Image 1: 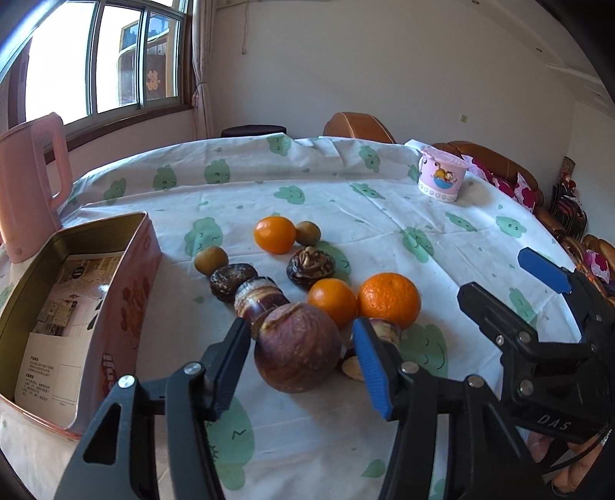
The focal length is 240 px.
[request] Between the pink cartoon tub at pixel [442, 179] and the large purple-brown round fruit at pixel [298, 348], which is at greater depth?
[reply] The pink cartoon tub.
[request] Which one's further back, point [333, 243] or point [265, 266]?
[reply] Point [333, 243].
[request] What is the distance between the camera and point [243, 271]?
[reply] 6.7 in.
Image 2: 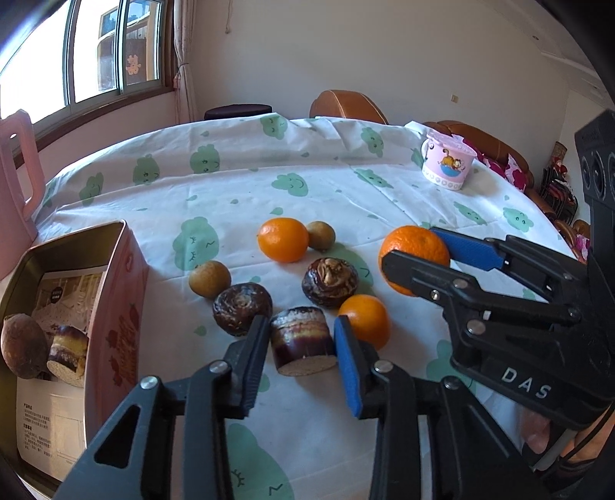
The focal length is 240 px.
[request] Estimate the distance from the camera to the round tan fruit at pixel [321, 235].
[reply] 7.5 in.
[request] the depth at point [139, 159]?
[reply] 10.2 in.
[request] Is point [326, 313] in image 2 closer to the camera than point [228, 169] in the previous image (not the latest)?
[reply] Yes.
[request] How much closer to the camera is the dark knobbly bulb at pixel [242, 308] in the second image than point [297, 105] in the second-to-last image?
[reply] 73.8 in.
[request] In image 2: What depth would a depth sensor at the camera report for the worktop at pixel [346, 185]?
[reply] 11.6 in.
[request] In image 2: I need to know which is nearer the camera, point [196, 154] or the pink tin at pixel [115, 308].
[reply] The pink tin at pixel [115, 308].
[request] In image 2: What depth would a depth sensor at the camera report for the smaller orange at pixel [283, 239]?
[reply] 6.8 in.
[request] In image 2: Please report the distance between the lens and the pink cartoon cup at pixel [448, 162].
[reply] 12.5 in.
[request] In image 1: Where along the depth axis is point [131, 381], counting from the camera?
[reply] 2.4 in.
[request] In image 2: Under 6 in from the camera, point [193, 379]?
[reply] Yes.
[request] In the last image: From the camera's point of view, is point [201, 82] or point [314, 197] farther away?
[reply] Point [201, 82].
